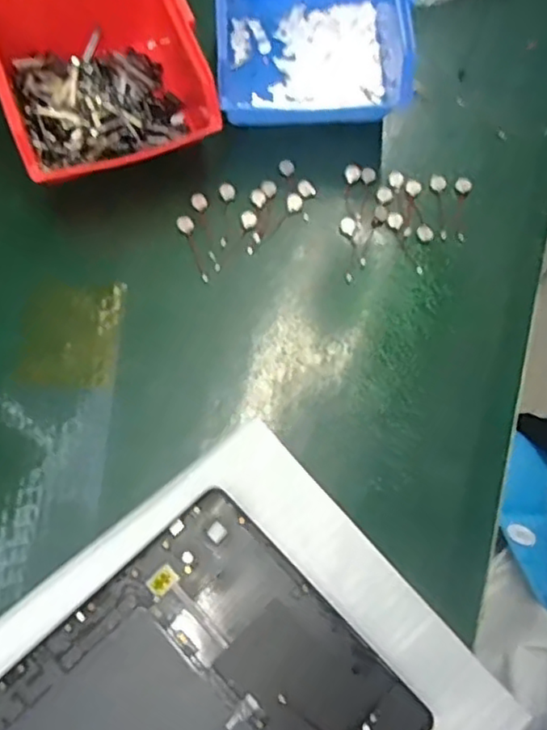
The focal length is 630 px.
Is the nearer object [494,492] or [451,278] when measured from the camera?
[494,492]

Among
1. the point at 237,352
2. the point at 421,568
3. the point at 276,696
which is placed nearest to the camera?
the point at 276,696

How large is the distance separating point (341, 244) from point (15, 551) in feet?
0.860

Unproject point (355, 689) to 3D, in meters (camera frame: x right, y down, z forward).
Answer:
(0.040, 0.157, 0.297)

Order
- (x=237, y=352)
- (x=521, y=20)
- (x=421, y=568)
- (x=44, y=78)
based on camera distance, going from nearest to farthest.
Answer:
(x=421, y=568) → (x=237, y=352) → (x=44, y=78) → (x=521, y=20)

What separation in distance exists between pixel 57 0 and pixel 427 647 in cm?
44.6

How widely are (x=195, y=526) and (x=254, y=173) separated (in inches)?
9.26

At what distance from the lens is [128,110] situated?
42.2 centimetres

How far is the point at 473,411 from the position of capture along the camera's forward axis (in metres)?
0.365

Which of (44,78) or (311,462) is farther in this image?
(44,78)

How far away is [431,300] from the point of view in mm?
393

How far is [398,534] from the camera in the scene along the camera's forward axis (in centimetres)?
33.3

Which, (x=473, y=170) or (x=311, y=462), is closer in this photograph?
(x=311, y=462)

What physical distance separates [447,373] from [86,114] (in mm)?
284

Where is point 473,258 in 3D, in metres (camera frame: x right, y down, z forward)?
(0.126, -0.067, 0.409)

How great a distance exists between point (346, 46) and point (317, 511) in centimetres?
33.2

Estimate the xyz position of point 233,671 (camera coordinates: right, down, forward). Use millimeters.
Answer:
(-19, 150, 300)

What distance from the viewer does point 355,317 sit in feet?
1.264

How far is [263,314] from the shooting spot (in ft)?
1.259

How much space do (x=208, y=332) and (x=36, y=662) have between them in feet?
0.655

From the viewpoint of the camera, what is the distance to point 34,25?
0.418 metres

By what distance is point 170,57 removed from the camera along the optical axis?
452mm

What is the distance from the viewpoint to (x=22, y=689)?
11.45 inches
